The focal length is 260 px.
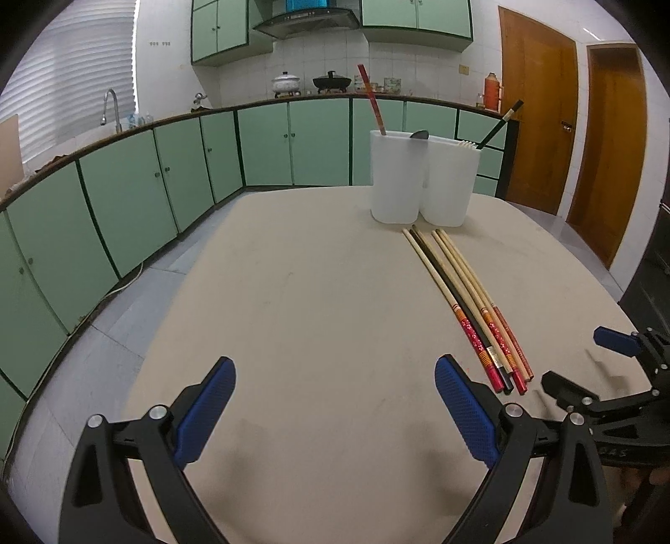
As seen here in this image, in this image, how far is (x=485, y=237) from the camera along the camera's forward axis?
1.047 ft

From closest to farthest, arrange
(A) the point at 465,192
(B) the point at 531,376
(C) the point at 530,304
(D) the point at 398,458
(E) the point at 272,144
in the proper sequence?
(D) the point at 398,458, (B) the point at 531,376, (C) the point at 530,304, (A) the point at 465,192, (E) the point at 272,144

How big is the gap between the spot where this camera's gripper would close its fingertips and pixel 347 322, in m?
0.073

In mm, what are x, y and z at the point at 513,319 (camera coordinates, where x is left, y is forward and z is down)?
(-166, 197, 33)

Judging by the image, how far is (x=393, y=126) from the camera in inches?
57.30

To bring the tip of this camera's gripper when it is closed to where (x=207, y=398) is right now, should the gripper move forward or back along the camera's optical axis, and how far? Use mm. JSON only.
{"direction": "back", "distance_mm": 50}

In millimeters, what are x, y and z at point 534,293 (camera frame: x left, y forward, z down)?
(-223, 223, 10)

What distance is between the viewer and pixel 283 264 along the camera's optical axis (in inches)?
10.51

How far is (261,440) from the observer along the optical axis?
0.419ft

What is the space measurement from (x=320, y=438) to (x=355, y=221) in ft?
0.914

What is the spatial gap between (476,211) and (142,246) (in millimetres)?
1482

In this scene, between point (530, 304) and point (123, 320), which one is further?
point (123, 320)

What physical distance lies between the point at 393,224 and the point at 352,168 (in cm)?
158.8

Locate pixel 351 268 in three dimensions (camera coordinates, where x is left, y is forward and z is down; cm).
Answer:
(-1.7, 25.9, -1.6)

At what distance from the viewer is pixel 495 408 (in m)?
0.068

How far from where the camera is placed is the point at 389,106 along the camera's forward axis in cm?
137.4

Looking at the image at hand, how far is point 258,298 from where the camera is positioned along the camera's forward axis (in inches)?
8.90

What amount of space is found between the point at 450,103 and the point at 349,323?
175.9cm

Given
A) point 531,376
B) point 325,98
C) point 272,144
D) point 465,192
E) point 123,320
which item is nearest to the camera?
point 531,376

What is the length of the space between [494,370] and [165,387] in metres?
0.244

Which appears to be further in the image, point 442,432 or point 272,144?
point 272,144

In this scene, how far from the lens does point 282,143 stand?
1.715 metres

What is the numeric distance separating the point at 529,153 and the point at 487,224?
226.9 centimetres

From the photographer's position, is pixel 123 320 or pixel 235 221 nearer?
pixel 235 221

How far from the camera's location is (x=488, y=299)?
21.8 cm

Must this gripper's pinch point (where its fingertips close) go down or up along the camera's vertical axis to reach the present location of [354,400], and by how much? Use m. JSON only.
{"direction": "down", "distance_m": 0.039}

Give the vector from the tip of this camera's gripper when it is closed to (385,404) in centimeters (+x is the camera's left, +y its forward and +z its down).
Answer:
(-3.2, 1.7, 4.1)
